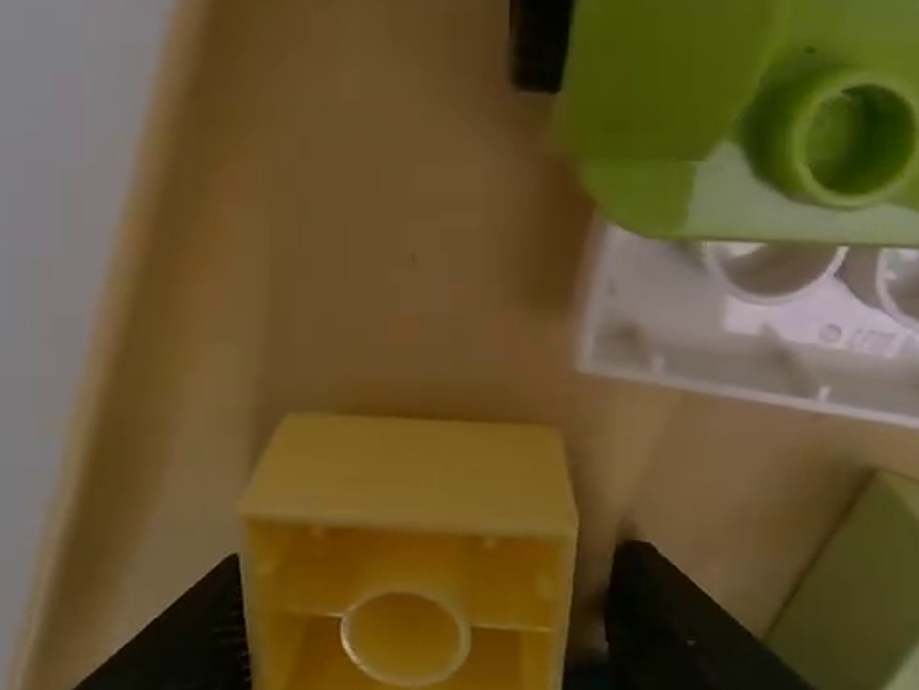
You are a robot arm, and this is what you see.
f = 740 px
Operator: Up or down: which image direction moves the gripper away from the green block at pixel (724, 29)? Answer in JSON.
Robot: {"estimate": "down"}
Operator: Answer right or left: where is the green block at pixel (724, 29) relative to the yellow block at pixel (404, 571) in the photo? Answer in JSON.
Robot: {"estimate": "right"}
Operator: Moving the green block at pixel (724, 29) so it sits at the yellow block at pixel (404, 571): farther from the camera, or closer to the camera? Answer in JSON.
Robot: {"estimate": "farther"}
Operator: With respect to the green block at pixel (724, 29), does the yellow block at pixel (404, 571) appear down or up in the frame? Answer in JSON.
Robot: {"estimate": "down"}
